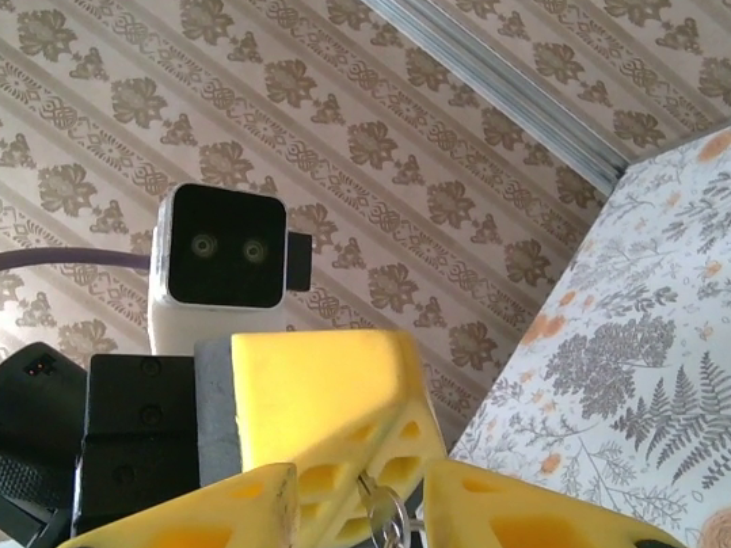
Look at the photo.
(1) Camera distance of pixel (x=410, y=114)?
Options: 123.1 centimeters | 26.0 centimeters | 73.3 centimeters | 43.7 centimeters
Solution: 73.3 centimeters
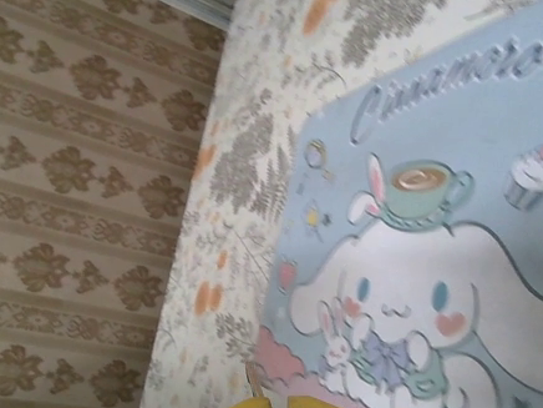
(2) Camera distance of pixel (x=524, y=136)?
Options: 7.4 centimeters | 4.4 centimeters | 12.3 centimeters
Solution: 12.3 centimeters
